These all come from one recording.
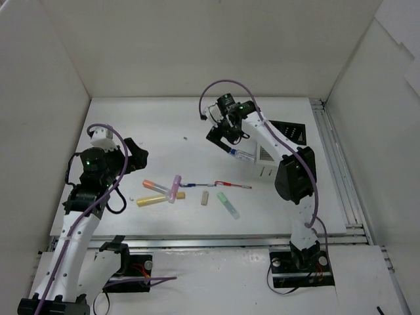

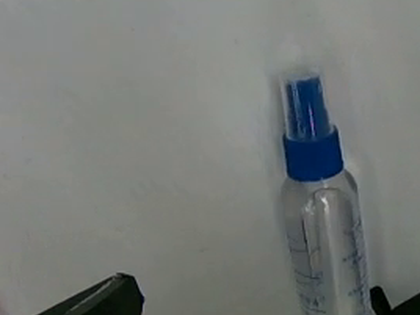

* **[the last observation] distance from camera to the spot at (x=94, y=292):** 13 cm.
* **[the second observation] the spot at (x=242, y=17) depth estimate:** 23 cm.
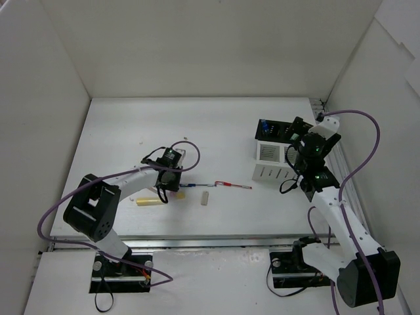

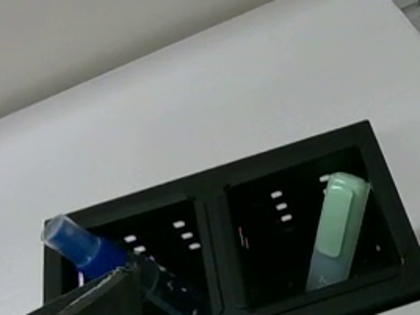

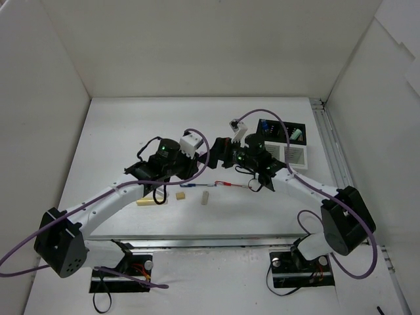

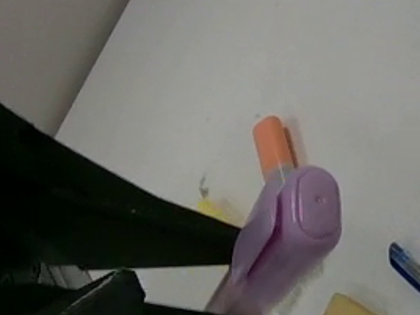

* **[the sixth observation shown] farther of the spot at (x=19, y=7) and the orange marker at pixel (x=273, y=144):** The spot at (x=19, y=7).
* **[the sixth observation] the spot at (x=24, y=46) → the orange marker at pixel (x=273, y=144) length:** 38 cm.
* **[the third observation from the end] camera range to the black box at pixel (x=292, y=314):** 27 cm.
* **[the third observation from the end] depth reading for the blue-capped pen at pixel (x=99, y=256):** 33 cm.
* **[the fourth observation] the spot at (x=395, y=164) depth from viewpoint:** 46 cm.
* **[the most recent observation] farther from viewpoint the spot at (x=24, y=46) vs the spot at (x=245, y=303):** The spot at (x=24, y=46).
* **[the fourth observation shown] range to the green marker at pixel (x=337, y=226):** 32 cm.
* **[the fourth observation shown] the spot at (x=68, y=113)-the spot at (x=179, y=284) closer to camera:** The spot at (x=179, y=284).
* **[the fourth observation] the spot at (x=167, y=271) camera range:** 36 cm.
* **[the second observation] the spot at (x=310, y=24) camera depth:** 24 cm.
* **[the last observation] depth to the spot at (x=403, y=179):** 35 cm.
